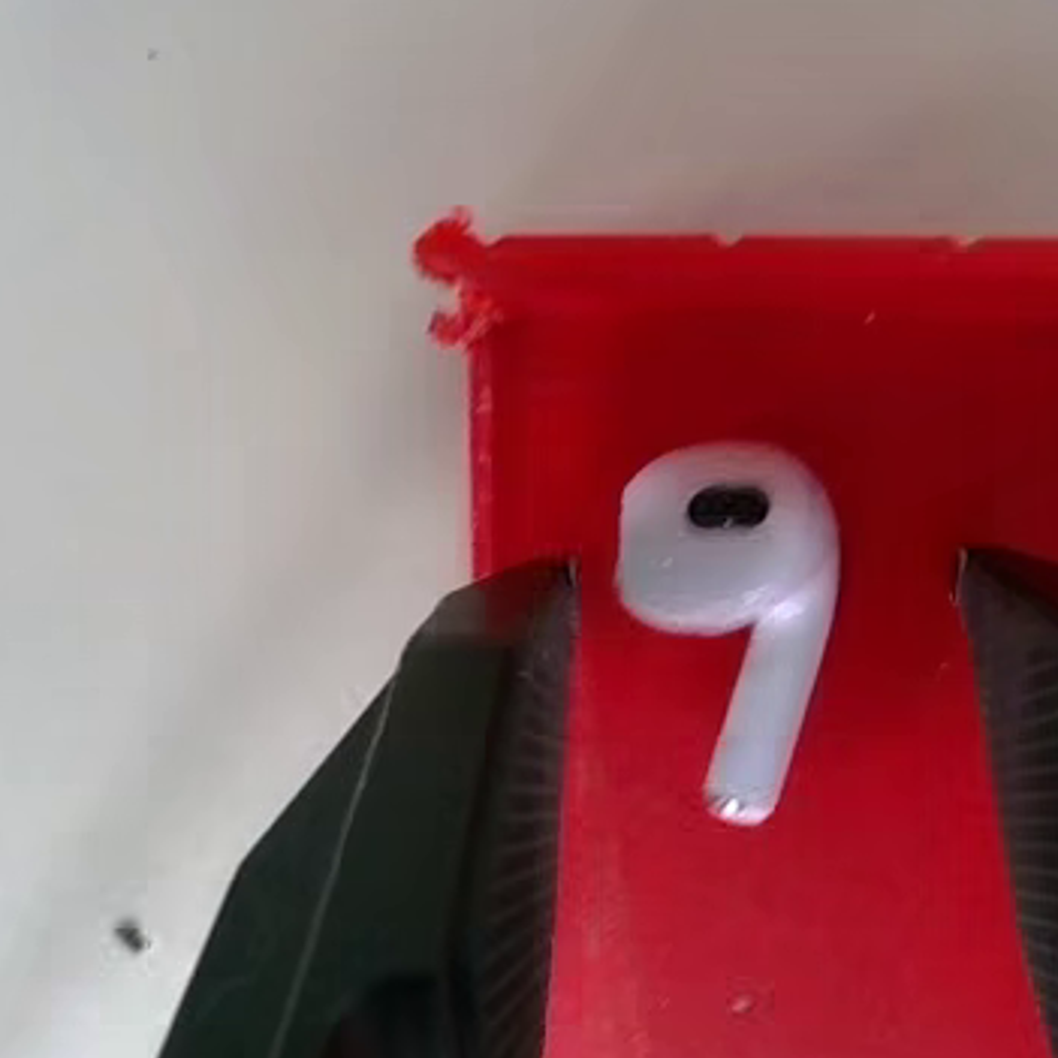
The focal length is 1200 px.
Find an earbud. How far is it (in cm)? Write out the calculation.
Location: (730, 541)
Opposite edges: (726, 444), (726, 821)
Size in pixels = 821 - 444 = 377 px
Actual size ≈ 3.2 cm
Depth = focal length × actual size / size in pixels = 1200 × 3.2 / 377 = 10.2 cm
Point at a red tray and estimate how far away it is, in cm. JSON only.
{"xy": [1023, 372], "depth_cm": 10.3}
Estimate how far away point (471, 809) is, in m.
0.07
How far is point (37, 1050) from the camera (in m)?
0.12
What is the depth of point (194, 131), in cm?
10.8
